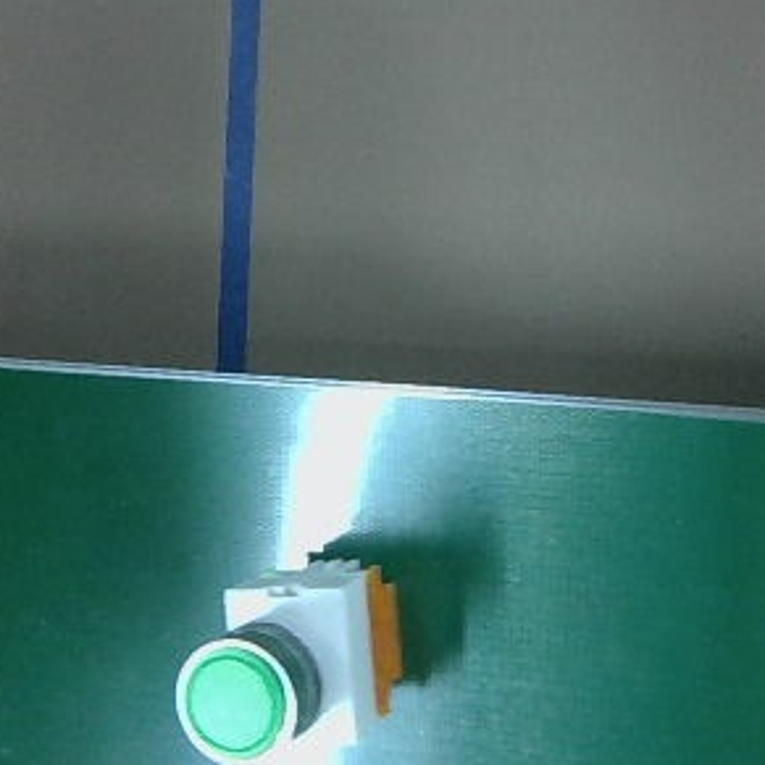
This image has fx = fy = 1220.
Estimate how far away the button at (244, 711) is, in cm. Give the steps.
True size ≈ 2.8 cm
Endpoints: (191, 657), (278, 745)
Size in pixels = √((278 − 191)² + (745 − 657)²) = 124 px
Distance = focal length × true size / size in pixels = 1220 × 2.8 / 124 = 27.5 cm
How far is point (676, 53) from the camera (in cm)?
34.7
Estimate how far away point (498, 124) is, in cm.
36.3
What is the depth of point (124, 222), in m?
0.401
